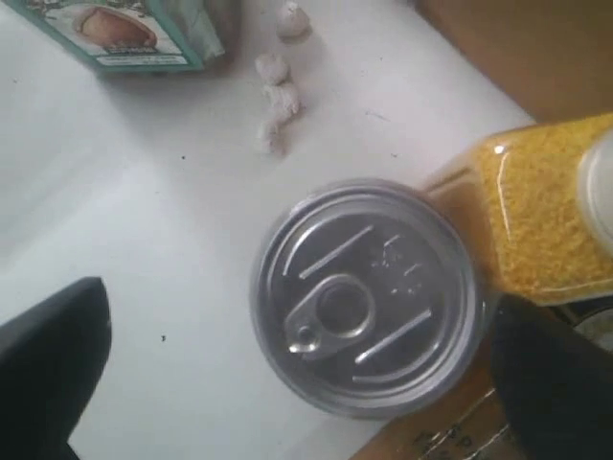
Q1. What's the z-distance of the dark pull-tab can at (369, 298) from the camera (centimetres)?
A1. 15.7

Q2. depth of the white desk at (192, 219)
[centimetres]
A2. 28.2

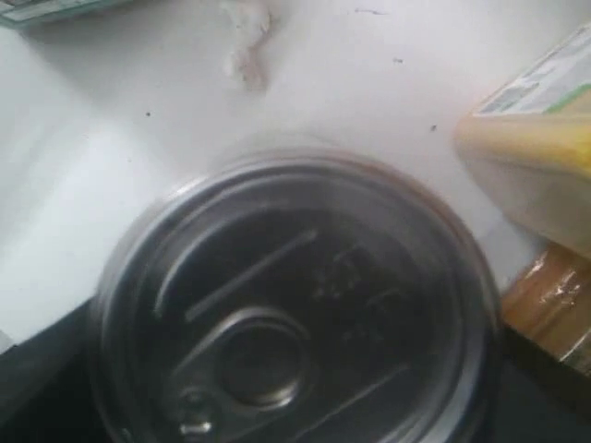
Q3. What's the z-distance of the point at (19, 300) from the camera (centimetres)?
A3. 24.9

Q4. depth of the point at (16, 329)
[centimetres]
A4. 25.1

